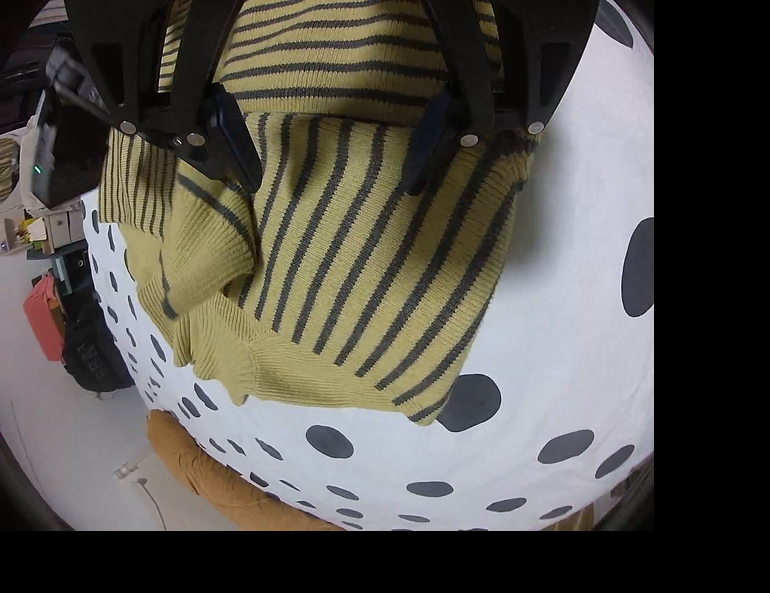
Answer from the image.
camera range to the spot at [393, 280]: 13 cm
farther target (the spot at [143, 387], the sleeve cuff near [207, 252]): the spot at [143, 387]
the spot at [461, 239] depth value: 11 cm
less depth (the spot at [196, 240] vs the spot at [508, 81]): the spot at [508, 81]
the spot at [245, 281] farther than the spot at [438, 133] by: 11 cm
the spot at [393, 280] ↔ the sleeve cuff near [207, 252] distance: 11 cm
